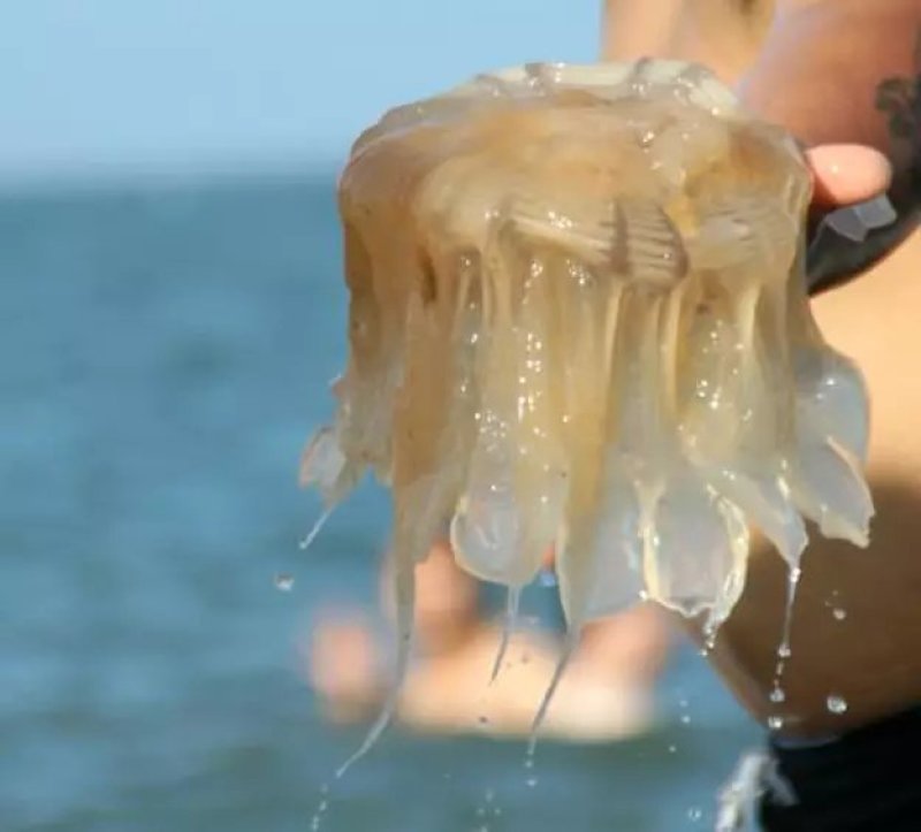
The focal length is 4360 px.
The physical width of the jellyfish bell comes out to 0.16 meters.
